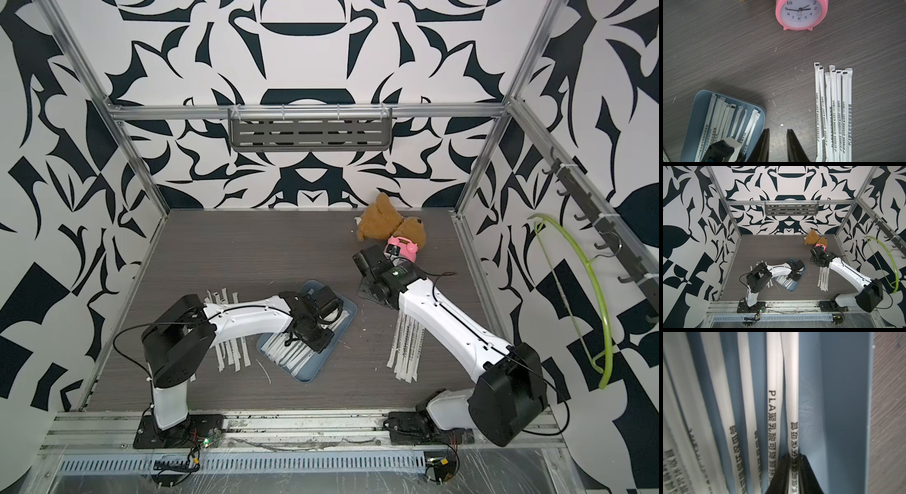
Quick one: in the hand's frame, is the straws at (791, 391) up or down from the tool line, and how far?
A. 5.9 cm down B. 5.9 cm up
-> B.
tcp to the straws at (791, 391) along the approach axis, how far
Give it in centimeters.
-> 1.1 cm
